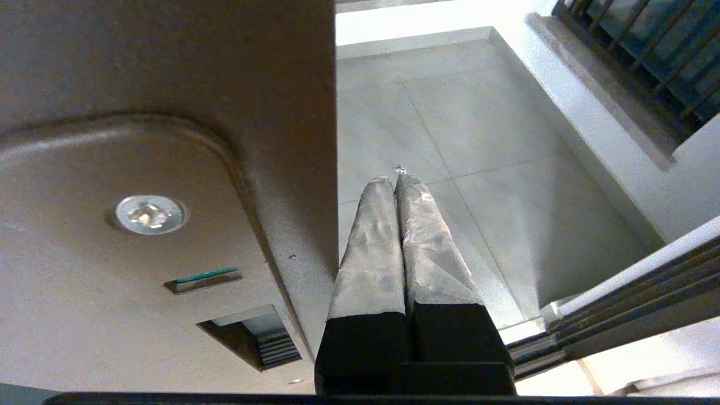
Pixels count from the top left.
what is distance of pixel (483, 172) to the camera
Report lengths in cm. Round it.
146 centimeters
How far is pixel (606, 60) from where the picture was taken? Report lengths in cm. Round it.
138 centimeters
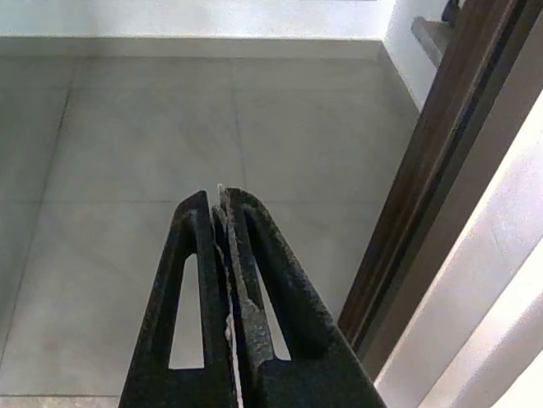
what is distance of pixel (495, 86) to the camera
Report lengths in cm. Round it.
46 centimeters
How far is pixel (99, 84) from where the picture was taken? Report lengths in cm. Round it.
169 centimeters
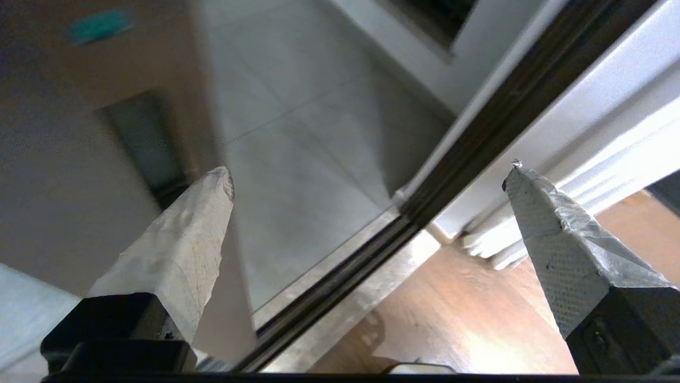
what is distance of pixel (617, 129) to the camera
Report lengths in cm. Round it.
67 centimeters
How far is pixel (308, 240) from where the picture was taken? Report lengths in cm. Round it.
124 centimeters
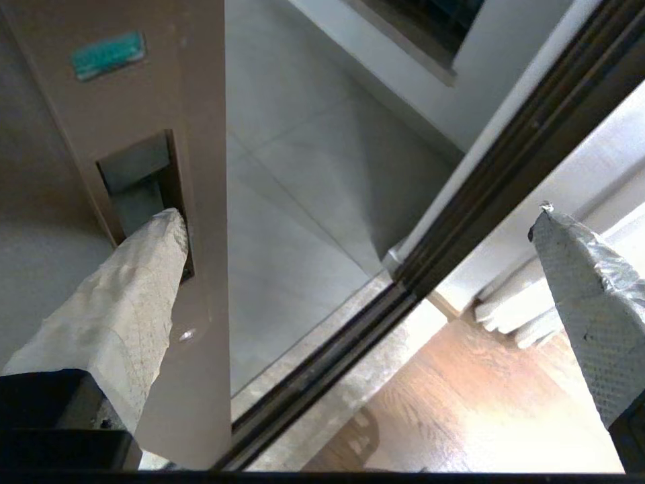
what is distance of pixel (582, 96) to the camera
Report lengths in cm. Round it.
66 centimeters
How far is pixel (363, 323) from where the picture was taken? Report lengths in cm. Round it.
124 centimeters
